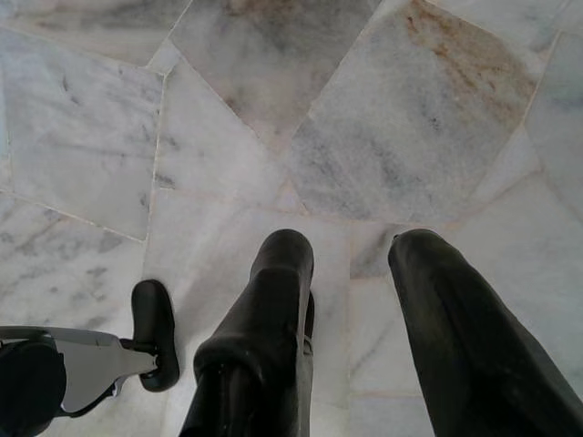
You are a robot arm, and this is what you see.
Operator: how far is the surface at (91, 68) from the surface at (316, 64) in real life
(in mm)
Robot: About 435 mm, straight-line.
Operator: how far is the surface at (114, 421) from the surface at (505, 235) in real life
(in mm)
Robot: About 758 mm, straight-line.
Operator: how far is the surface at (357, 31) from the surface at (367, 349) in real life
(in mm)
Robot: About 558 mm, straight-line.
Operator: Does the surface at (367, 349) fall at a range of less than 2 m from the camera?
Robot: Yes.
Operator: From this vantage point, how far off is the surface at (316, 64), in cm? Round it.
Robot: Around 66 cm.
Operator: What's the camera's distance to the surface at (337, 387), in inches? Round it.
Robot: The surface at (337, 387) sits about 25 in away.
